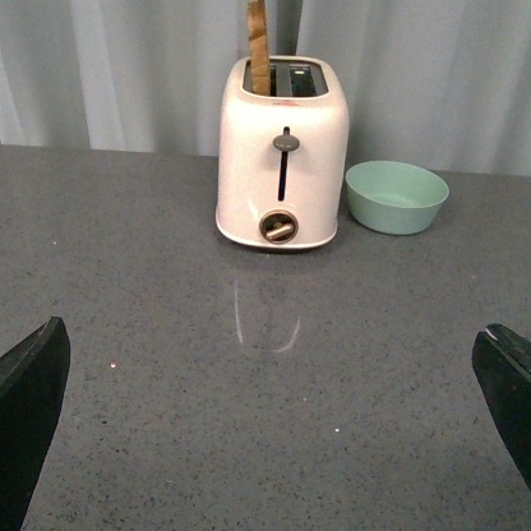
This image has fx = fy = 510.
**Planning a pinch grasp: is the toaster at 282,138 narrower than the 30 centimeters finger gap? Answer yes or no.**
Yes

